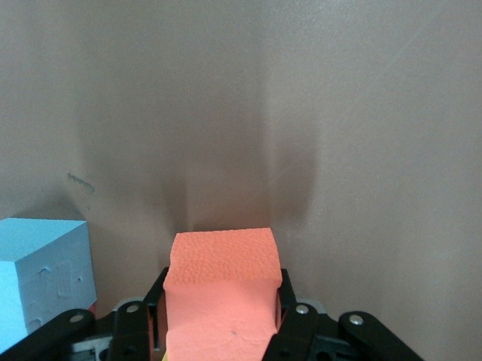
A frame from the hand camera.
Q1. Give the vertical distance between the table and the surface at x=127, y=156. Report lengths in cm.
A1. 0.0 centimeters

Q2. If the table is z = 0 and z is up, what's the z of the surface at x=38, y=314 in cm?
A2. 4.9 centimeters

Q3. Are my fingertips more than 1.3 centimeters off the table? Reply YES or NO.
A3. YES

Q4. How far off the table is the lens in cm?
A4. 17.7 centimeters

